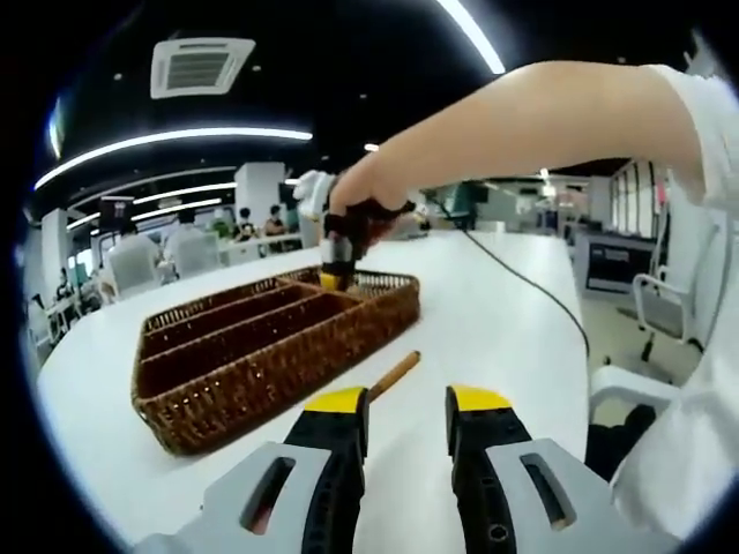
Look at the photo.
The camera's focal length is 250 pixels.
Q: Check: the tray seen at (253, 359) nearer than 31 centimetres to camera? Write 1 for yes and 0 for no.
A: 1
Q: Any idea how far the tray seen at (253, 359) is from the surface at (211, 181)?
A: ~494.0 centimetres
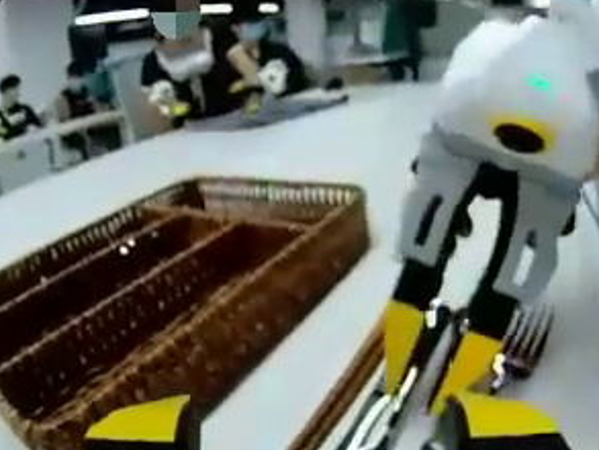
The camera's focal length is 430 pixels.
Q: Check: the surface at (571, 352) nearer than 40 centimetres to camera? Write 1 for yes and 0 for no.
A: 1
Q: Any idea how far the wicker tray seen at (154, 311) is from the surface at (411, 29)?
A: ~177.6 centimetres
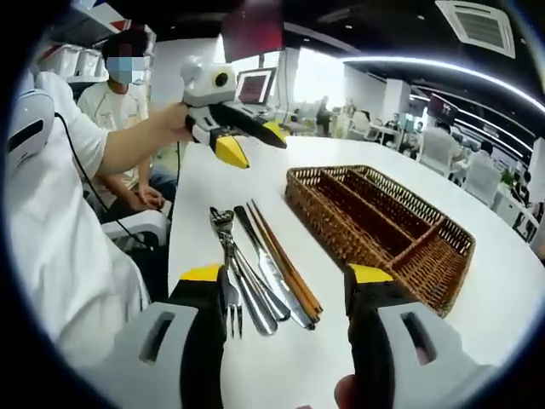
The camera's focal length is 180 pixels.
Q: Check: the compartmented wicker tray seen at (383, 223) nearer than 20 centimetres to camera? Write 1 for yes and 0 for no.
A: 0
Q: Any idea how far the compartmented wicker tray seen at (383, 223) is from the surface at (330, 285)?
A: ~12.4 centimetres
